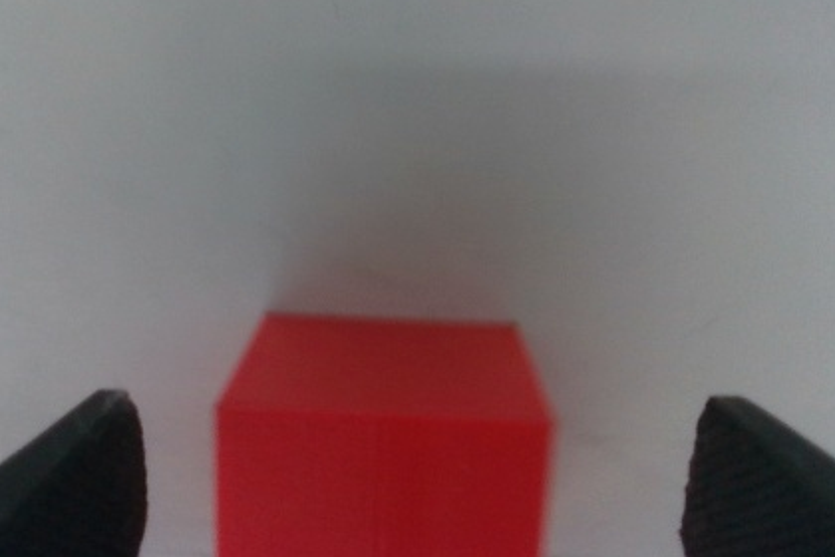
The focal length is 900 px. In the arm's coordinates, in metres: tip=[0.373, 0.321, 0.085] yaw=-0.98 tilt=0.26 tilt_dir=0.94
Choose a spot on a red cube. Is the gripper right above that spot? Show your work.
Red cube: at (382, 440)
Where the gripper would land: (422, 403)
Gap right in the picture: about -0.006 m
Gap up in the picture: about -0.007 m
Picture right, in the arm's axes = (cos(yaw), sin(yaw)) = (cos(-0.98), sin(-0.98)) = (0.557, -0.830)
Picture up, in the arm's axes = (-sin(yaw), cos(yaw)) = (0.830, 0.557)
Move = gap right * picture right + gap up * picture up = -0.006 * (0.557, -0.830) + (-0.007) * (0.830, 0.557) = (-0.009, 0.001) m
New position = tip + move = (0.373, 0.321) + (-0.009, 0.001) = (0.364, 0.322) m
Distance to move = sqrt((-0.009)^2 + 0.001^2) = 0.009 m
Lined up (within 0.02 m)? 0.009 < 0.02, so yes
